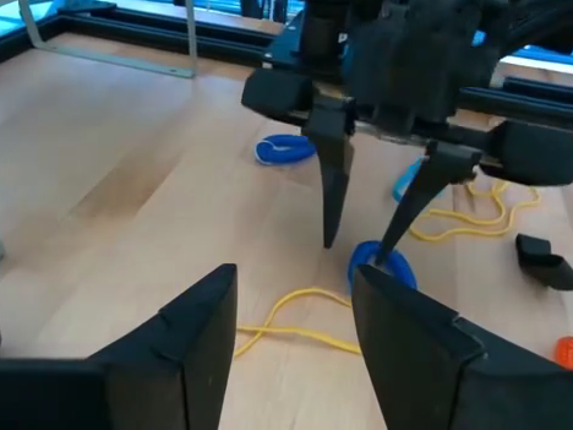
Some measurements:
I need to move sideways to line up with the small black clip @ (543,264), and the move is 18 cm to the right.
The approach depth from the fingertips to the small black clip @ (543,264) is about 14 cm.
